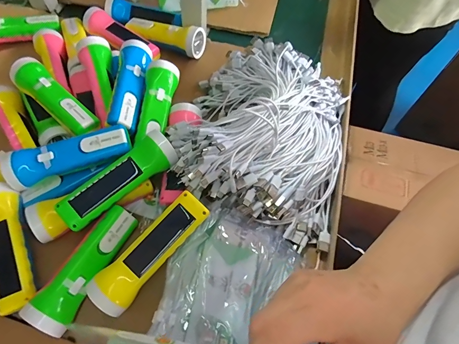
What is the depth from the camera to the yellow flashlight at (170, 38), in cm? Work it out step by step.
Edges: (125, 25), (206, 39)
Physical size across the view ≈ 16.2 cm
Size in the image = sqrt((206 - 125)^2 + (39 - 25)^2) = 82 px
Focal length ≈ 300 px
Distance = focal length * physical size / size in the image = 300 * 16.2 / 82 = 59.3 cm
